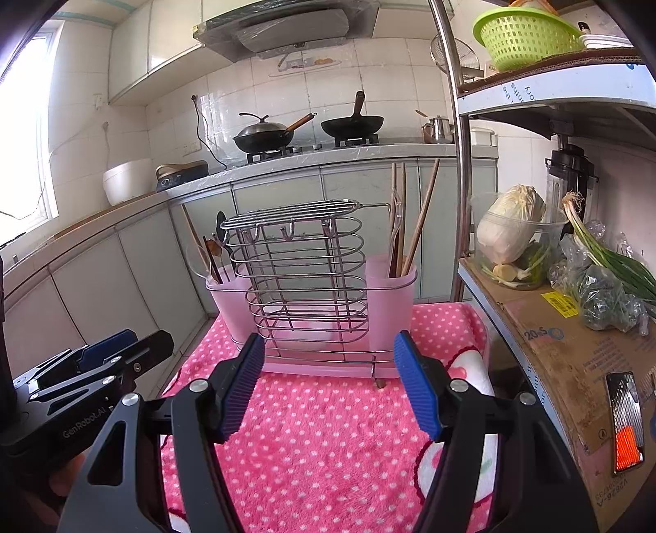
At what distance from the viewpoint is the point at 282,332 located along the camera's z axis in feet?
1.280

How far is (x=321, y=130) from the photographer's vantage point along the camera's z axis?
4.454 feet

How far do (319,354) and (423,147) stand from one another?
0.882m

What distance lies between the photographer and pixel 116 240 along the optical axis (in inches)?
28.11

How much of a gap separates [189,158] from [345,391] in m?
1.779

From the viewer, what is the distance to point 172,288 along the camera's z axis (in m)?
1.066

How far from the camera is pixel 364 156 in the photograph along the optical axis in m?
0.901

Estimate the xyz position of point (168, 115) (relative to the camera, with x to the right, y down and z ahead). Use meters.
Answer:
(-1.169, -1.123, 1.303)

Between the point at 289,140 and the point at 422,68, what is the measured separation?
3.181 ft

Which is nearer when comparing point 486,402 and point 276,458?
point 486,402

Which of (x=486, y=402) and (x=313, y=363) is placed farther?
(x=313, y=363)

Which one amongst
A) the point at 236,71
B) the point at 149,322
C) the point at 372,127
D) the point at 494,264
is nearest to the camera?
the point at 494,264

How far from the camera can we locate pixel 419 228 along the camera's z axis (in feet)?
0.855

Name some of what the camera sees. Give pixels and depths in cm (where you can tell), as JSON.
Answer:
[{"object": "tub", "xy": [508, 242], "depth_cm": 38.4}, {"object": "cardboard sheet", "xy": [582, 361]}, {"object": "pink dotted cloth", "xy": [328, 430], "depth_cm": 26.7}, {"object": "wire utensil rack", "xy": [299, 283]}, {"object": "wooden utensil", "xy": [216, 251], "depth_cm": 33.7}]

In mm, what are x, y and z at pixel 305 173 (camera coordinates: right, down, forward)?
(-95, -388, 958)

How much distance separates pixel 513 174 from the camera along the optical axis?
29.63 inches

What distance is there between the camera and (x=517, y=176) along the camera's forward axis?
0.729 m

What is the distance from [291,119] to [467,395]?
5.288 ft
